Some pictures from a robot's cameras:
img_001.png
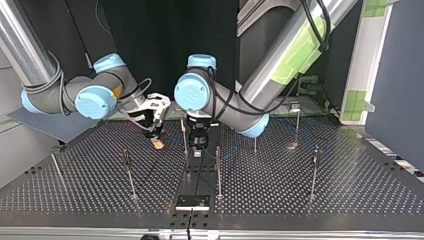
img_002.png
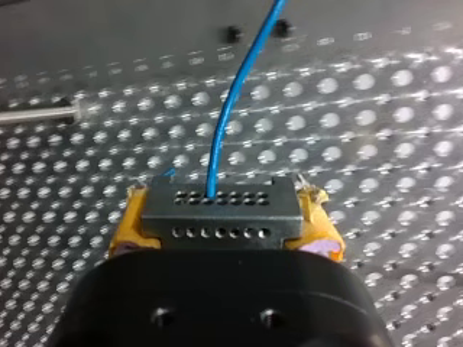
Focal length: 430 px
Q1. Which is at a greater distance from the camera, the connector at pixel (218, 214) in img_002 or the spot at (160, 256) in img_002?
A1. connector at pixel (218, 214) in img_002

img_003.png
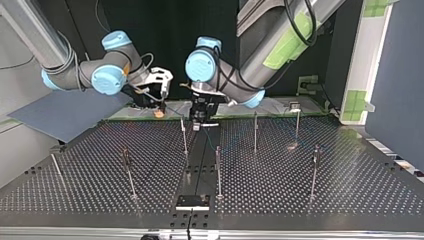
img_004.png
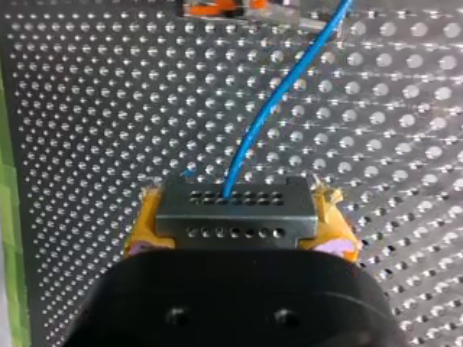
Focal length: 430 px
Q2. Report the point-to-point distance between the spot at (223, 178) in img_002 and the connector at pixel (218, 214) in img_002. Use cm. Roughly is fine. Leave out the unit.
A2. 17

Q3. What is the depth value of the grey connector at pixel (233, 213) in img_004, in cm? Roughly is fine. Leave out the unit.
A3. 11

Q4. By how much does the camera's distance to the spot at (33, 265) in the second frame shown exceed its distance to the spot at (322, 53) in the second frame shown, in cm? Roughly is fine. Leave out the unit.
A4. 10

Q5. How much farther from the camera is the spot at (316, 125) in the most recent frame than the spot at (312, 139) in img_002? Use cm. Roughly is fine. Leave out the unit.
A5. 7

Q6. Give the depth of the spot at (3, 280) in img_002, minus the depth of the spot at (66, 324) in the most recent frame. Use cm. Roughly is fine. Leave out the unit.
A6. -18

